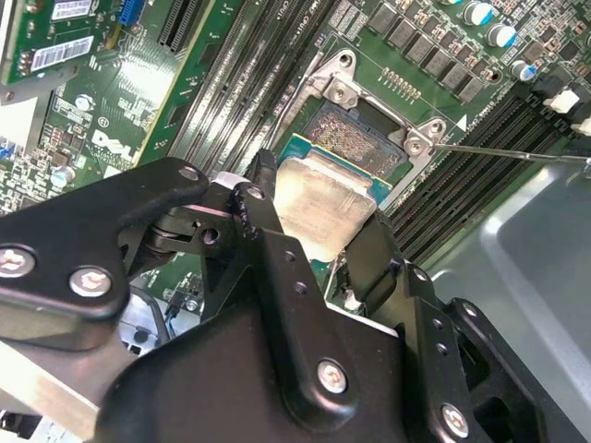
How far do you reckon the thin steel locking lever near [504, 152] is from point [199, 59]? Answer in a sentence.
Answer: The direct distance between the thin steel locking lever near [504, 152] and point [199, 59] works out to 12.4 centimeters.
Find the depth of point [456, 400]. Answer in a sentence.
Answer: The distance from the camera to point [456, 400] is 7.2 centimeters.
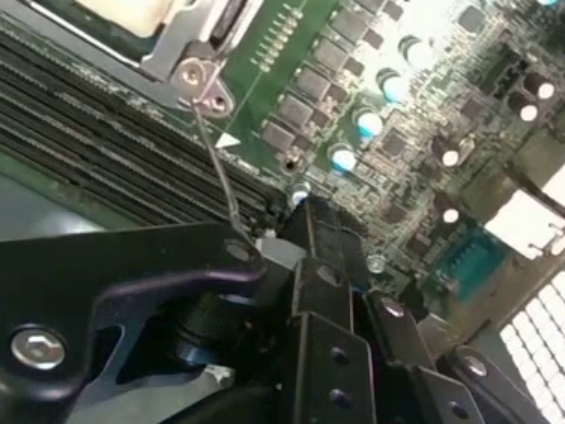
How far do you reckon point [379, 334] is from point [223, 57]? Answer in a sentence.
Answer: The direct distance between point [379, 334] and point [223, 57] works out to 11.3 centimeters.
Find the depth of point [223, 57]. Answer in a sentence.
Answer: The distance from the camera to point [223, 57] is 19.2 centimeters.
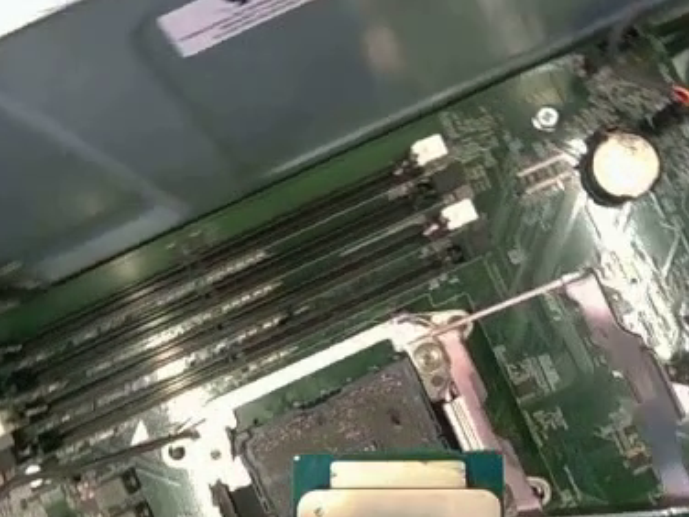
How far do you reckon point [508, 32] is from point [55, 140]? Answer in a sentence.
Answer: The direct distance between point [508, 32] and point [55, 140] works out to 12.0 centimeters.
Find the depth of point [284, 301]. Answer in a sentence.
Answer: The distance from the camera to point [284, 301] is 22.2 centimeters.
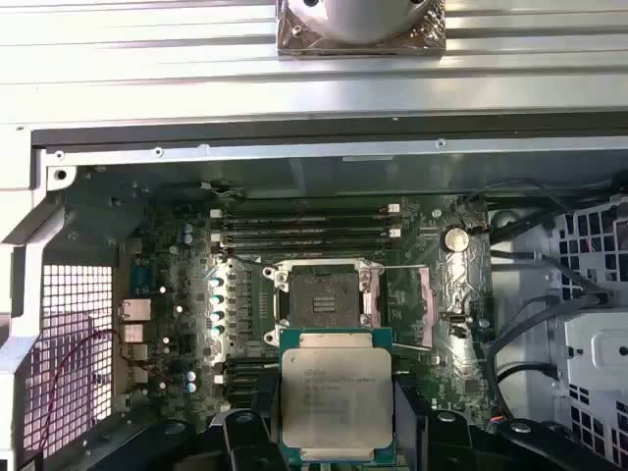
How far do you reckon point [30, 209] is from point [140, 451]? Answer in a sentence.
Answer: The direct distance between point [30, 209] and point [140, 451] works out to 15.2 centimeters.
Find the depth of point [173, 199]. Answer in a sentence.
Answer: The distance from the camera to point [173, 199] is 32.5 centimeters.
